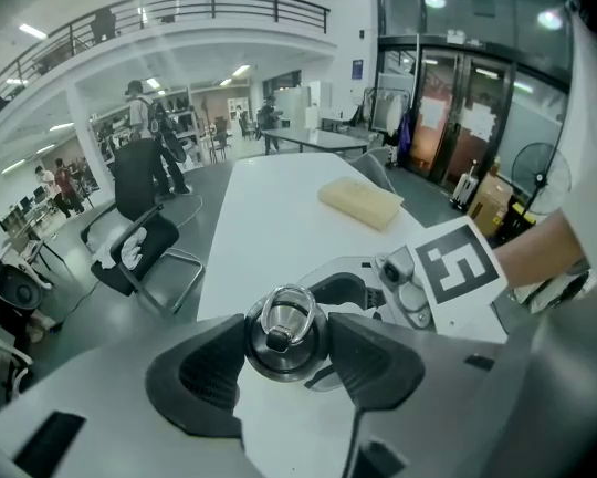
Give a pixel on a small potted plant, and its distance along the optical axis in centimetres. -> This image doesn't seem to have a small potted plant in it.
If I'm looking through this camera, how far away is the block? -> ~53.1 cm
